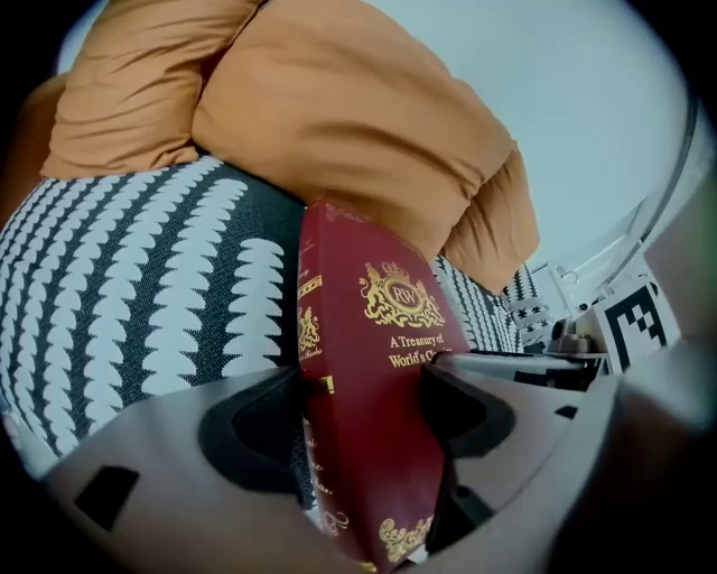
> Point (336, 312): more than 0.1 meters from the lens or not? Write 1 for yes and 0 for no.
0
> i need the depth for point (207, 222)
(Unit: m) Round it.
0.12 meters.
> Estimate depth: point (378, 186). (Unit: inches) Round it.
7 inches.
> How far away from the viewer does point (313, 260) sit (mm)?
97 millimeters.
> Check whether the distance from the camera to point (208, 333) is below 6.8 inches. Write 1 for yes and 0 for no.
1
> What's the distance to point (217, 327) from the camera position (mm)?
94 millimeters.
